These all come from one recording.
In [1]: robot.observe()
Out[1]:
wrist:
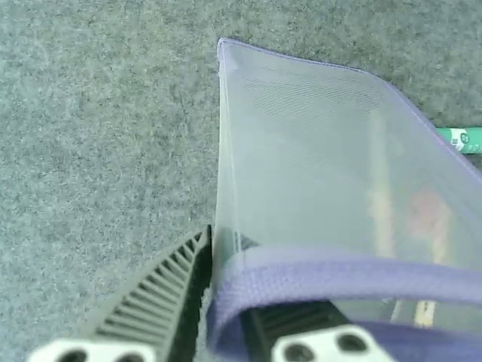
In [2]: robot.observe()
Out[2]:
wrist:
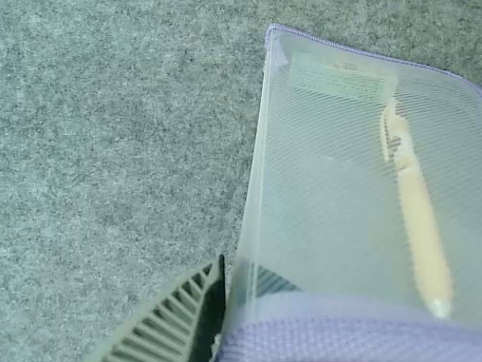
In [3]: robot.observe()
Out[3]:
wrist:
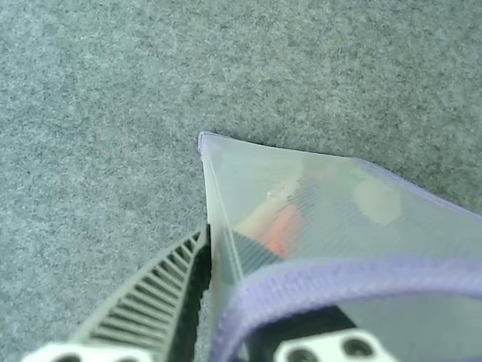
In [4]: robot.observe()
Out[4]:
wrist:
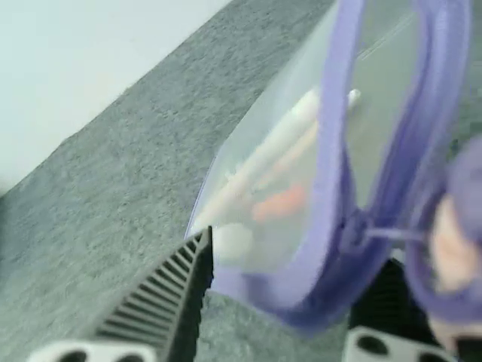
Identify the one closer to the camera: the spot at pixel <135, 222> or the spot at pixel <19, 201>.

the spot at pixel <135, 222>

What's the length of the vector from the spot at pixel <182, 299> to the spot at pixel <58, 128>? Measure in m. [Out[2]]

0.205 m

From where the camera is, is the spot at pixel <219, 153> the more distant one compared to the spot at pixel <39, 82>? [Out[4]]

no

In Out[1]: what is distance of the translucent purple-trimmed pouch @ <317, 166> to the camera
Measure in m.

0.223 m

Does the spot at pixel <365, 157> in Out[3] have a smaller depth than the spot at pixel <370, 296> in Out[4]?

no

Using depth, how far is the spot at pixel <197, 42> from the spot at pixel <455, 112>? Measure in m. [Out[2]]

0.150 m

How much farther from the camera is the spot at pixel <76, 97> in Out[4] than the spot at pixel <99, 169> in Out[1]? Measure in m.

0.171 m

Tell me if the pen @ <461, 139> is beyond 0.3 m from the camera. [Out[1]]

no

